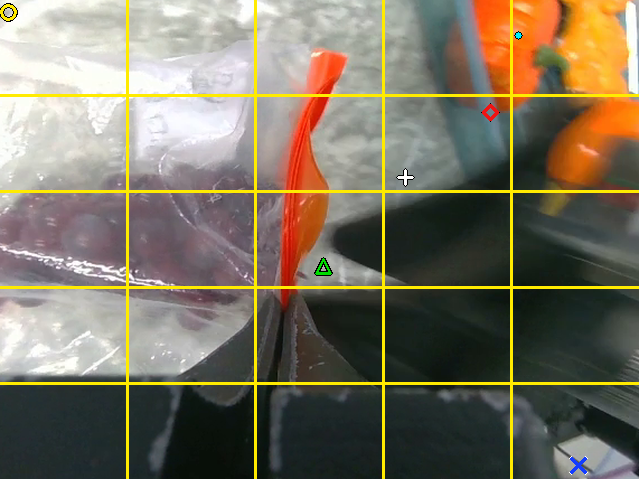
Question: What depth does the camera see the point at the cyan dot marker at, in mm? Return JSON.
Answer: {"answer_mm": 249}

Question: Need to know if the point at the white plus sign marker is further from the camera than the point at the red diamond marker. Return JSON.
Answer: {"answer": true}

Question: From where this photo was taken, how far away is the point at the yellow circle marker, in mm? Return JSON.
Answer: {"answer_mm": 218}

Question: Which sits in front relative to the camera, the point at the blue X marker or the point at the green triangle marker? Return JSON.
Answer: {"answer": "point at the green triangle marker"}

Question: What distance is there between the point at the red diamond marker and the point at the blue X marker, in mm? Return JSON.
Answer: {"answer_mm": 433}

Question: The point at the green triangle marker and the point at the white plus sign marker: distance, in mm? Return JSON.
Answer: {"answer_mm": 90}

